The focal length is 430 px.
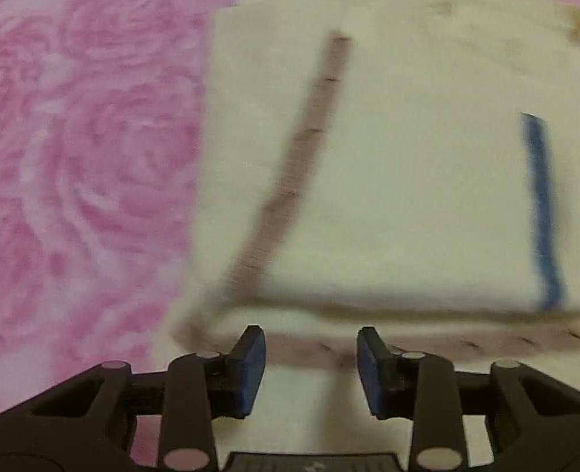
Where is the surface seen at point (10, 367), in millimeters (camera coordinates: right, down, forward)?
(-133, 61, 167)

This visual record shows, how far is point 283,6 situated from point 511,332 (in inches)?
9.40

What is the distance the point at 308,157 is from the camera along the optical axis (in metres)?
0.21

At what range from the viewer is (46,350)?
173mm

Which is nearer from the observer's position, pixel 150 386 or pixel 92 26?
pixel 150 386

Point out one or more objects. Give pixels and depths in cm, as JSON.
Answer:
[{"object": "bedspread", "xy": [33, 152], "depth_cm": 20.9}]

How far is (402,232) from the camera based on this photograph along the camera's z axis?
0.20 meters

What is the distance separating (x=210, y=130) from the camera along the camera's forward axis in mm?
216

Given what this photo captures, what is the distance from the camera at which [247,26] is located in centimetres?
25.0

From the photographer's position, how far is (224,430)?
0.535 feet

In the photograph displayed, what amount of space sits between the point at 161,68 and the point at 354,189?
0.14 meters

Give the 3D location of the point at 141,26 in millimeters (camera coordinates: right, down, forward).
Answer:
(-99, -137, 250)

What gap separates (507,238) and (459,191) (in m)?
0.04

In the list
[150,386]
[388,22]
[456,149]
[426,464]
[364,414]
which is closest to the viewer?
[426,464]

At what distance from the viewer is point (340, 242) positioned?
19.2cm

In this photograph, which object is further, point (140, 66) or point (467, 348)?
point (140, 66)

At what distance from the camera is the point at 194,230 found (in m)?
0.19

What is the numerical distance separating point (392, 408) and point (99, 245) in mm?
153
